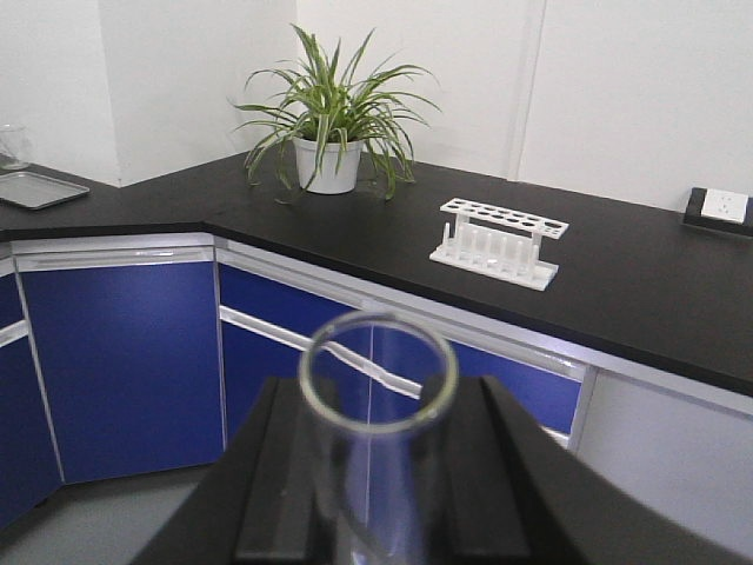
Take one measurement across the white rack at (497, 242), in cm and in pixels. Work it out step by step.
True size ≈ 12.5 cm
Endpoints: (489, 275), (506, 209)
Size in the image = √((506 − 489)² + (275 − 209)²) = 68 px
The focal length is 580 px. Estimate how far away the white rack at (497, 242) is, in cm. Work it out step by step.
Depth = focal length × true size ÷ size in the image = 580 × 12.5 ÷ 68 = 106.6 cm
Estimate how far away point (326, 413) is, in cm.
8.8
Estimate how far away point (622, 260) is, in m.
1.14
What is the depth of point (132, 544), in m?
1.36
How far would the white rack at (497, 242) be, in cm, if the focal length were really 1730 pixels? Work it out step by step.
Depth = focal length × true size ÷ size in the image = 1730 × 12.5 ÷ 68 = 318.0 cm
